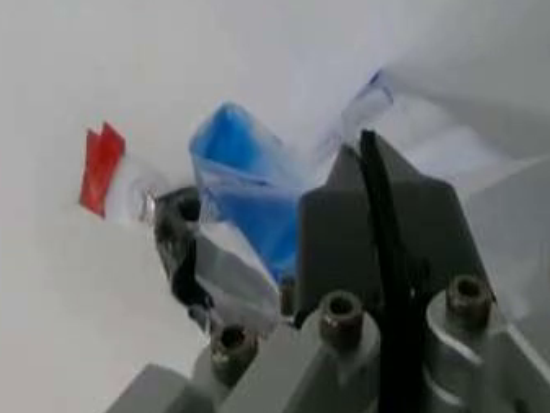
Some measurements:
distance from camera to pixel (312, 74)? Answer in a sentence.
From where the picture was taken, pixel (312, 74) is about 0.337 meters away.
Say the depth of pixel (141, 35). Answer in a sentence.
Seen from the camera, pixel (141, 35) lies at a depth of 0.377 meters.
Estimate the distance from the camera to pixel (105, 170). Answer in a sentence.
Along the camera's viewing axis, pixel (105, 170) is 0.417 meters out.
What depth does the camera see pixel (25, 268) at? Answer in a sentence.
The camera depth at pixel (25, 268) is 0.474 meters.
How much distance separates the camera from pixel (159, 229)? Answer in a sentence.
The distance from the camera to pixel (159, 229) is 0.389 meters.
